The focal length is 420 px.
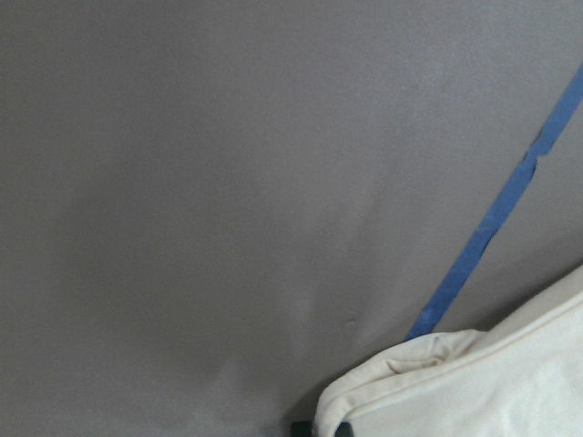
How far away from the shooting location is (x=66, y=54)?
4.97 inches

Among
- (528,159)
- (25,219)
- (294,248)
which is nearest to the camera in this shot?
(25,219)

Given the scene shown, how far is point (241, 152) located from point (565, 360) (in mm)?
162

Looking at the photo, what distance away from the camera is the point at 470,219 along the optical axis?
16.8 cm

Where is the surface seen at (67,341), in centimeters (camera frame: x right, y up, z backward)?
(-7.0, -3.8, -13.2)

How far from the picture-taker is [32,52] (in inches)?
4.86

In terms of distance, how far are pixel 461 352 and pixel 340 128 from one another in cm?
10.1

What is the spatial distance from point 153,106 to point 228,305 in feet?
0.229

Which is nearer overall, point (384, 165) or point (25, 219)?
point (25, 219)

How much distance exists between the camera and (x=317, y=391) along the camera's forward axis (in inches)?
6.21

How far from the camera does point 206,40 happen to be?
0.137m

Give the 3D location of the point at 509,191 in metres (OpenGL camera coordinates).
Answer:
(0.089, 0.012, -0.173)

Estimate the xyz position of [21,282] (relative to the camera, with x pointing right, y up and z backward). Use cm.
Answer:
(-8.2, -1.9, -12.7)

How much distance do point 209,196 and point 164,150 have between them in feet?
0.067

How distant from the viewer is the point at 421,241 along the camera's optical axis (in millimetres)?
163

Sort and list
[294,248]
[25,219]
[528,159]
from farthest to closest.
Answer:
[528,159] > [294,248] > [25,219]

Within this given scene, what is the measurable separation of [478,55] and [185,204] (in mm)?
123

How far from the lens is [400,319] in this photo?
16.5 centimetres

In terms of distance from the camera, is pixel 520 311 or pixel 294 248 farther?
pixel 520 311

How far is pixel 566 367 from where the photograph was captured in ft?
0.593

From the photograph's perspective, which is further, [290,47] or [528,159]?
[528,159]

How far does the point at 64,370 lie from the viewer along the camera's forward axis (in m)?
0.133
